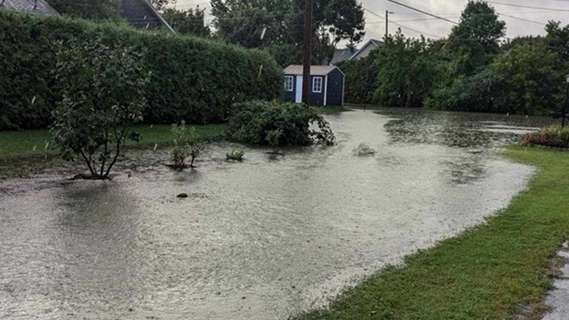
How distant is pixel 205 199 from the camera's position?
23.9 ft

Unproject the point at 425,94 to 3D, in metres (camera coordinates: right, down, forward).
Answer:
(10.83, -5.00, 40.07)

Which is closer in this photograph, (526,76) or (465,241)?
(465,241)

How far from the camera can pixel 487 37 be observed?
17.1m

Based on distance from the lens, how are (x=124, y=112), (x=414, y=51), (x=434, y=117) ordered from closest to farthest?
(x=124, y=112) < (x=434, y=117) < (x=414, y=51)

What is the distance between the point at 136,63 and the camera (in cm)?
849

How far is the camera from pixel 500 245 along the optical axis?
16.3 ft

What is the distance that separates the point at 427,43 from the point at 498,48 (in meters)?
25.8

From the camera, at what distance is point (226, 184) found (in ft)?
27.7

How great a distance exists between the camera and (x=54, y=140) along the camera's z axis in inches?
326

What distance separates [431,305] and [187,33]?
1621 inches

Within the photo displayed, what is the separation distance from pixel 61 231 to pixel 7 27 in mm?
9131

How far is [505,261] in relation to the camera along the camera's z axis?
4467mm

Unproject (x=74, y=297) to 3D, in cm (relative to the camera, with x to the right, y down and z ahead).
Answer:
(-146, 96, 374)

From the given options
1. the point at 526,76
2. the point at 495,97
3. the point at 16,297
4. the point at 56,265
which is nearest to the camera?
the point at 16,297

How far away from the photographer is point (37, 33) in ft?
43.8

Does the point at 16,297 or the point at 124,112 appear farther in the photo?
the point at 124,112

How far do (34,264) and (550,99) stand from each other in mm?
15622

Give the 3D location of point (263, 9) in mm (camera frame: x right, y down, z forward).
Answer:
(-2021, -14665, 51522)

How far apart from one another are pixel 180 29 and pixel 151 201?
3863cm

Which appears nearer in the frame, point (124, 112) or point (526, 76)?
point (124, 112)

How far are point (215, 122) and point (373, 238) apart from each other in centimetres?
1461

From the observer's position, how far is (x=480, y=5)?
14884mm
